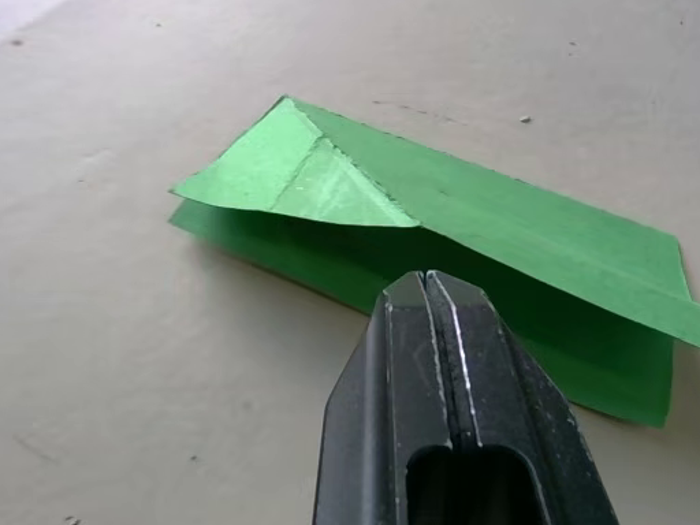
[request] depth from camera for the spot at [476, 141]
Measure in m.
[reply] The spot at [476, 141] sits about 0.192 m away.
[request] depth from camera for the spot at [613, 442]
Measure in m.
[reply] The spot at [613, 442] sits about 0.130 m away.
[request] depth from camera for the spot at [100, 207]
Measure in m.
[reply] The spot at [100, 207] sits about 0.173 m away.
